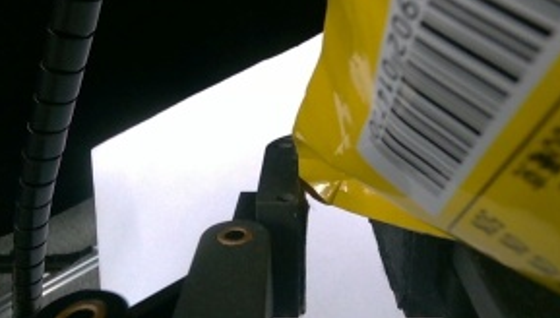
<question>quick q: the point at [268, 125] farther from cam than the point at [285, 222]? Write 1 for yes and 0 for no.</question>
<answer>1</answer>
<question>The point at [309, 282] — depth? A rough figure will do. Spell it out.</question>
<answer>twenty-three centimetres</answer>
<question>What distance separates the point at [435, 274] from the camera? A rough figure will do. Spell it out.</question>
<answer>eight centimetres</answer>
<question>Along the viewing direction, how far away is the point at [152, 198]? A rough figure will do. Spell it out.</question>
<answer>thirty-three centimetres</answer>
